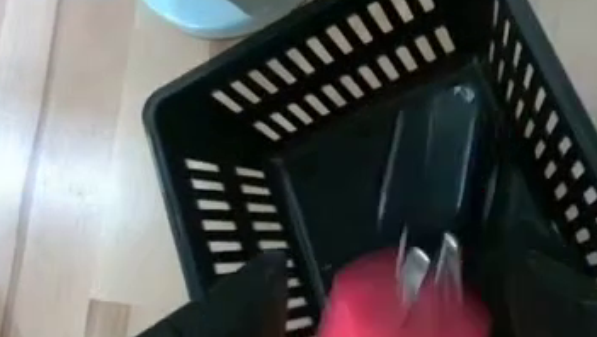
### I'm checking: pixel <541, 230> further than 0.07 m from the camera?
Yes.

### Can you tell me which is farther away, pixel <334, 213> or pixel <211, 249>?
Pixel <334, 213>.

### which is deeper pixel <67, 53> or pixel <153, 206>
Pixel <67, 53>.

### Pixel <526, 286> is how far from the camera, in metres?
Approximately 0.092 m.

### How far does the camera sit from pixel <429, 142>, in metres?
Approximately 0.152 m.

